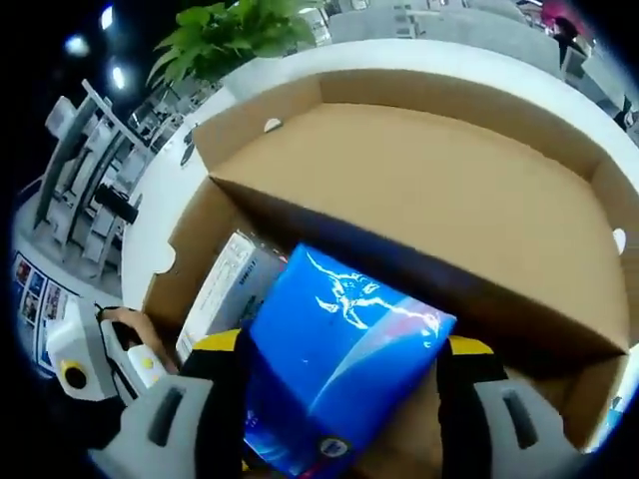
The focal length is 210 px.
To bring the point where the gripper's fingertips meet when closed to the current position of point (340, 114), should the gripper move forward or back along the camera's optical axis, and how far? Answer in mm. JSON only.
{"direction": "forward", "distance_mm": 37}

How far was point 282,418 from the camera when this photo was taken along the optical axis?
0.230 feet

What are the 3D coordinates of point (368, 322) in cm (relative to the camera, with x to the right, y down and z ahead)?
(1.3, 3.0, 7.7)

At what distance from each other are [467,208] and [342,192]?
2.13 inches

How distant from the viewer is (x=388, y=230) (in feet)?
0.236

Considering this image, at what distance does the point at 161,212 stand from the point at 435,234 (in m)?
0.577

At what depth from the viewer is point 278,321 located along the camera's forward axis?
89mm

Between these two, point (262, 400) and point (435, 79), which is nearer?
point (262, 400)

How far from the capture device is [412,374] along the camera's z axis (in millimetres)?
66

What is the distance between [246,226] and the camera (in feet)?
0.584

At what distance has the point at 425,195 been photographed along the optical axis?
82mm

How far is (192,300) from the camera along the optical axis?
15.4 cm

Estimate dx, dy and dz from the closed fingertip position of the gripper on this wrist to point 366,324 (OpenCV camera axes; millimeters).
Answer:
(1, -24, -51)

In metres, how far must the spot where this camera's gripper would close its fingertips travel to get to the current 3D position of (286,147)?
0.131

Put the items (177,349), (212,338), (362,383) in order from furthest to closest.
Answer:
(177,349), (212,338), (362,383)

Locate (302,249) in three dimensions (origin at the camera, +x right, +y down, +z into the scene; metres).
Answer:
(-0.016, 0.003, 0.102)

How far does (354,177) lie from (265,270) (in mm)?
85

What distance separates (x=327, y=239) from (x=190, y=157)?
59.0 cm

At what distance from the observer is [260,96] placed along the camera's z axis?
14.3cm

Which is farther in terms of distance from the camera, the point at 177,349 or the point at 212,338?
the point at 177,349

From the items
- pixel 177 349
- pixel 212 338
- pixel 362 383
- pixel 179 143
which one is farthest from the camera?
pixel 179 143

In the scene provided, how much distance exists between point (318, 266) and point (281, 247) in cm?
10.4

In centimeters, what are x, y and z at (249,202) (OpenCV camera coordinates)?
(-5.8, -2.8, 13.1)

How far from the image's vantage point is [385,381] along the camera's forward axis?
6.7 cm

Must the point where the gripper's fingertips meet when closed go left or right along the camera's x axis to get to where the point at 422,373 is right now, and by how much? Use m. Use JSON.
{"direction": "right", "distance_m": 0.024}

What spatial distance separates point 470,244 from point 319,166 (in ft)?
0.271
